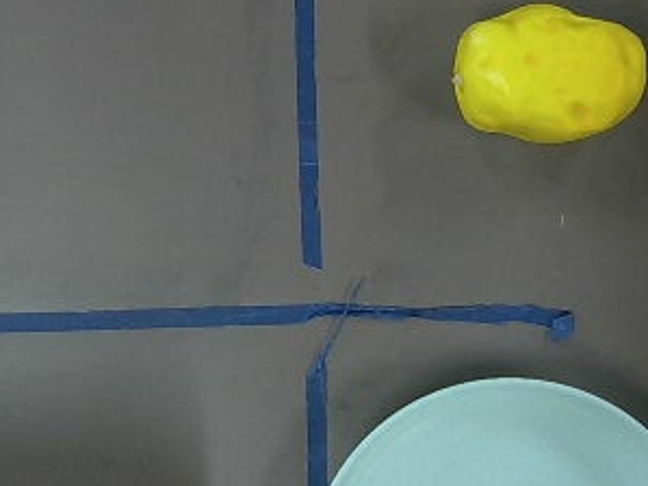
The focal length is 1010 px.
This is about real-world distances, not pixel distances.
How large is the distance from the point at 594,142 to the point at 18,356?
31.7cm

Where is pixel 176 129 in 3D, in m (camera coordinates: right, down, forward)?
(-0.076, -0.059, 0.512)

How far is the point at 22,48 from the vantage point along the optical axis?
1.654 ft

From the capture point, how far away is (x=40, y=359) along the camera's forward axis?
51.3 cm

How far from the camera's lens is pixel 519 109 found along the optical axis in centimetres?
47.4

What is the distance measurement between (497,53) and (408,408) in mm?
180

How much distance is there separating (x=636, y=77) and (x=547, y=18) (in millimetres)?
52

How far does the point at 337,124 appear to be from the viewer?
518 millimetres

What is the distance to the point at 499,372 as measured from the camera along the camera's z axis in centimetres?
53.0

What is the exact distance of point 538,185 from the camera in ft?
1.727

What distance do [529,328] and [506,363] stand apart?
22 mm

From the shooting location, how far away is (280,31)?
513mm

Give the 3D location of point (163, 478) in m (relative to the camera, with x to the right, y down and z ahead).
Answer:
(-0.083, 0.120, 0.521)

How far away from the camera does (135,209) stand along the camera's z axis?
20.18 inches

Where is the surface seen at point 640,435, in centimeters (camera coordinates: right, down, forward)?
(15.5, 9.4, 51.4)

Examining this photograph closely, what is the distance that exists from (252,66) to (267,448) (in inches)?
7.74

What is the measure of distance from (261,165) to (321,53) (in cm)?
6.6

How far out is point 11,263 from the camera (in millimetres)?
509
